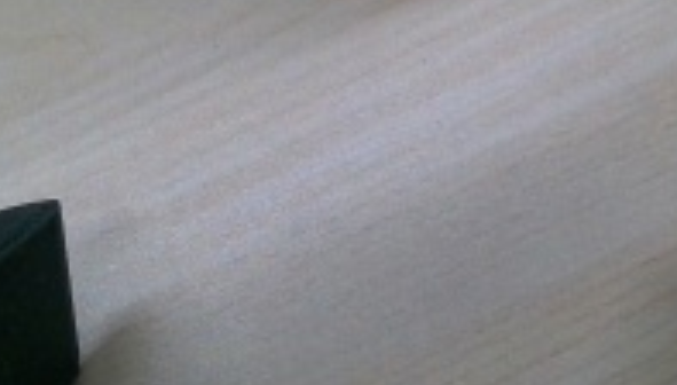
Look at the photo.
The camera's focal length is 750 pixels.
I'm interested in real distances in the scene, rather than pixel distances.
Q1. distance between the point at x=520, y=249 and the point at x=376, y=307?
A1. Approx. 3.0 cm.

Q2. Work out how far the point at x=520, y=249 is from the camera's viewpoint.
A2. Approx. 14.2 cm.

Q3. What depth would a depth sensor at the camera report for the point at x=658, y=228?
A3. Approx. 14.4 cm.

